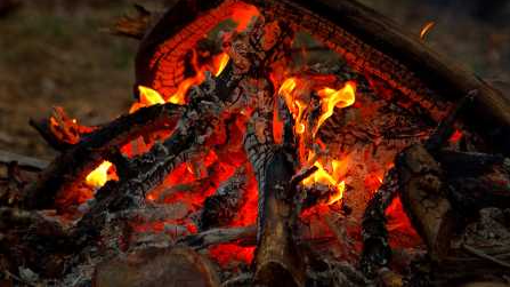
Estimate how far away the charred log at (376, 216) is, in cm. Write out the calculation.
Endpoints: (386, 173), (376, 271)
Physical size ≈ 34.4 cm
Size in the image = √((386 − 376)² + (271 − 173)²) = 99 px
Focal length ≈ 580 px
Depth = focal length × physical size / size in the image = 580 × 34.4 / 99 = 201.5 cm
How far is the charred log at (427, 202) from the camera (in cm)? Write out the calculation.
Endpoints: (410, 145), (441, 260)
Physical size ≈ 39.5 cm
Size in the image = √((441 − 410)² + (260 − 145)²) = 119 px
Depth = focal length × physical size / size in the image = 580 × 39.5 / 119 = 192.5 cm
